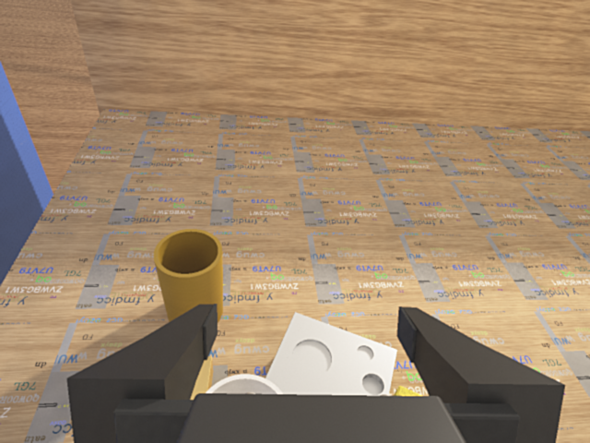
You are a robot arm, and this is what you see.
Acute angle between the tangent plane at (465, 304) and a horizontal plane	0°
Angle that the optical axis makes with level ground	42°
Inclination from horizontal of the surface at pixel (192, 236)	89°
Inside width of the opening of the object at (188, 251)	66 millimetres
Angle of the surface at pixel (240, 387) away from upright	1°
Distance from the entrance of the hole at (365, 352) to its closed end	3 millimetres
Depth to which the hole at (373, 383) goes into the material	9 millimetres
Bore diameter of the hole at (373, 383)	23 millimetres
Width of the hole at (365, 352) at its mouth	18 millimetres
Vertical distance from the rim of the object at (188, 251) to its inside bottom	108 millimetres
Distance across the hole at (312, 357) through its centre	42 millimetres
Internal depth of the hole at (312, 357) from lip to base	4 millimetres
